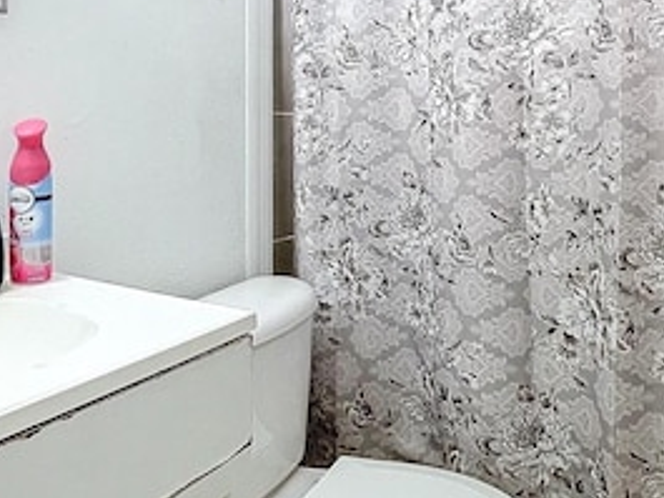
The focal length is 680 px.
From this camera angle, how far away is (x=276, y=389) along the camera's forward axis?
1.32 m

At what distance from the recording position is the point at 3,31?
37.6 inches

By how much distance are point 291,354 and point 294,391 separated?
7 cm

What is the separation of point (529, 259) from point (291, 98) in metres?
0.64

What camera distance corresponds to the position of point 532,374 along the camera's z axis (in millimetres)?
1398

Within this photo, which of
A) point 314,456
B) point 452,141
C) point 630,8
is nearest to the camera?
point 630,8

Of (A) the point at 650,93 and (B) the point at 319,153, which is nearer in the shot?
(A) the point at 650,93

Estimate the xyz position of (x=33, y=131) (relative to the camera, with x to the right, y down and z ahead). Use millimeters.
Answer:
(-417, -171, 950)

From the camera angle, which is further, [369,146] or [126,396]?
[369,146]

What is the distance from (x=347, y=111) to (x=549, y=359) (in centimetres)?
65

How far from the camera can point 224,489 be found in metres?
0.84

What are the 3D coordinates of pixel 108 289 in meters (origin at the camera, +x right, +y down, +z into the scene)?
(-0.30, 0.04, 0.95)

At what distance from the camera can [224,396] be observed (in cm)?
82

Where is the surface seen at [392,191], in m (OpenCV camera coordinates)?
(0.13, -0.13, 1.48)

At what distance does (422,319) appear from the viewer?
1511 mm

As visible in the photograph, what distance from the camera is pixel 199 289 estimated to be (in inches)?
54.0

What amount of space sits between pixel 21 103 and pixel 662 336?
1134mm

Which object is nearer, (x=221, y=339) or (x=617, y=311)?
(x=221, y=339)

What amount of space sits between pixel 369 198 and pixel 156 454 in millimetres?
872

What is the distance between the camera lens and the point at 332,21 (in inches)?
57.0

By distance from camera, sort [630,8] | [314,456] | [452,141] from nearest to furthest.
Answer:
1. [630,8]
2. [452,141]
3. [314,456]

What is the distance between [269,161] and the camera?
5.02 feet

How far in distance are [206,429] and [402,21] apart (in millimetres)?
940
